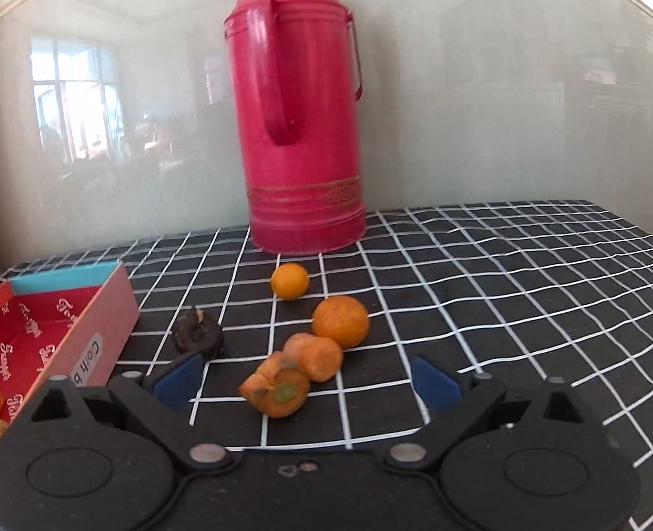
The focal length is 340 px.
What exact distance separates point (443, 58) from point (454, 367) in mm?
453

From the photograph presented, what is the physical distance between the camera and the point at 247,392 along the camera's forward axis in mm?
171

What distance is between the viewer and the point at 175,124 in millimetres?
435

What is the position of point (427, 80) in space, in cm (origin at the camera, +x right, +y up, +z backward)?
(15.4, 27.8, -44.1)

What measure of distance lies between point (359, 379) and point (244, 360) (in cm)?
8.2

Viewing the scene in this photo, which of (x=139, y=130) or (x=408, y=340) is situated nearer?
(x=408, y=340)

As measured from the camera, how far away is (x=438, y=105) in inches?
18.03

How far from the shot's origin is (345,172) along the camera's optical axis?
0.366 metres

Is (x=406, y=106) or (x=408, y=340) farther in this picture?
(x=406, y=106)

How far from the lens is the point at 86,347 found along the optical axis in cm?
18.0

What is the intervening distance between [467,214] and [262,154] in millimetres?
301

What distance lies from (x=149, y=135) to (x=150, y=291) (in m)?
0.264

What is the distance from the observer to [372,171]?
49.2 centimetres

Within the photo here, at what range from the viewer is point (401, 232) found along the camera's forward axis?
41.3 cm

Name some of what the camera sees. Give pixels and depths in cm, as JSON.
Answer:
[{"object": "checked cloth", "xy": [500, 286], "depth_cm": 28.9}, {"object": "small round orange fruit", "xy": [289, 281], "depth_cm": 28.3}, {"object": "persimmon", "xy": [278, 390], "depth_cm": 16.8}, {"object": "red box", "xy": [104, 317], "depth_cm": 21.1}, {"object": "pink thermos flask", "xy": [302, 117], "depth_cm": 31.4}, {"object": "mandarin", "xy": [341, 321], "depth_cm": 21.8}]

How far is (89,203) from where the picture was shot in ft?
1.514

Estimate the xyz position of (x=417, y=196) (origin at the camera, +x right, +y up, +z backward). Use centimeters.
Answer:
(14.4, 10.8, -51.4)

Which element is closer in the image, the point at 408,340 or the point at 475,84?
the point at 408,340
